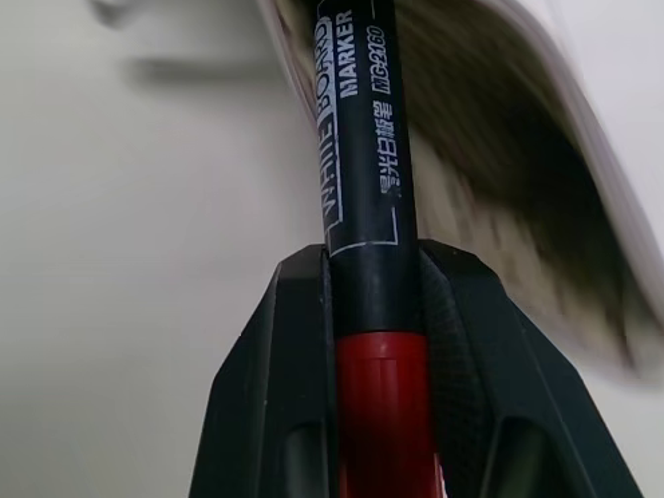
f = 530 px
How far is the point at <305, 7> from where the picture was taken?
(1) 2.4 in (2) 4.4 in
(2) 4.4 in
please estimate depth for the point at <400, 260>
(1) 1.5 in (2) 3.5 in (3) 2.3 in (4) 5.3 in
(2) 3.5 in
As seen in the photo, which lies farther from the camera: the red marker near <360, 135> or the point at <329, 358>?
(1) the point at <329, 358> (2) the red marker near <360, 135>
(2) the red marker near <360, 135>
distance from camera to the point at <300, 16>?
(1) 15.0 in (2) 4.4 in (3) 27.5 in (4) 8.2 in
(2) 4.4 in
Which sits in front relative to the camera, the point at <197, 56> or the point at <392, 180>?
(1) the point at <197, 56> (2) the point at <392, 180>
(2) the point at <392, 180>
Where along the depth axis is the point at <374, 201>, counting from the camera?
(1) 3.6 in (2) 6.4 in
(1) 3.6 in
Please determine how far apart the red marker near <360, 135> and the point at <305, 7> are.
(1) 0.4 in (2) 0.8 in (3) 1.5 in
(3) 1.5 in
